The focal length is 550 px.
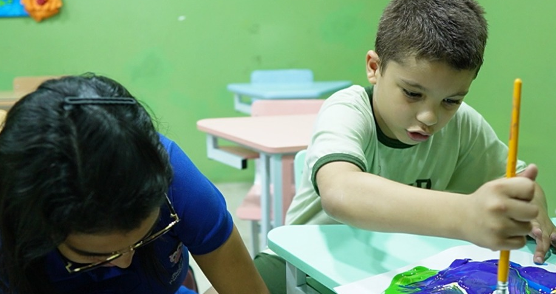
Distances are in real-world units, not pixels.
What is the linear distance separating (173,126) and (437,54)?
2953 mm

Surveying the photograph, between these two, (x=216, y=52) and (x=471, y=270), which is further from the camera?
(x=216, y=52)

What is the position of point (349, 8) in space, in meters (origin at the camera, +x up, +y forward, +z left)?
(0.93, 3.72, -0.48)

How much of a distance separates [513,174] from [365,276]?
26cm

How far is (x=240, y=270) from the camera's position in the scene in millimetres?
936

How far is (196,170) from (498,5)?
80.1 inches

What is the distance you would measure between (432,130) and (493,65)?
1648mm

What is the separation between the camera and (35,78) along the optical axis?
348cm

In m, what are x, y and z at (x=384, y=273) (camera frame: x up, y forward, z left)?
(-0.18, 0.78, -0.15)

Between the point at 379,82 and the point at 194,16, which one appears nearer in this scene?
the point at 379,82

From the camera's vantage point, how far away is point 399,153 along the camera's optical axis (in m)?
1.15

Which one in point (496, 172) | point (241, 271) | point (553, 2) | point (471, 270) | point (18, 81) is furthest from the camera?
point (18, 81)

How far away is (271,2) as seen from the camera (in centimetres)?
365

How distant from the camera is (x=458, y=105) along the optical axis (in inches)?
41.0

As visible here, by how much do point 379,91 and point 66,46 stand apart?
9.84 ft

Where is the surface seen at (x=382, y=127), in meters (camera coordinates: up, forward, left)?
(0.04, 1.13, -0.22)

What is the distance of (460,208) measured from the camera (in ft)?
2.19

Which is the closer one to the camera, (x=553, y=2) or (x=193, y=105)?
(x=553, y=2)

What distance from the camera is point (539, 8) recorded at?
7.06ft

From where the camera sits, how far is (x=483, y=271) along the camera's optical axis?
0.78 meters

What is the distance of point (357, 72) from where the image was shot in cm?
380

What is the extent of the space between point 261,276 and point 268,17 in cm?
278

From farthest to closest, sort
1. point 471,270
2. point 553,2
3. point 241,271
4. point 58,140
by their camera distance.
point 553,2
point 241,271
point 471,270
point 58,140
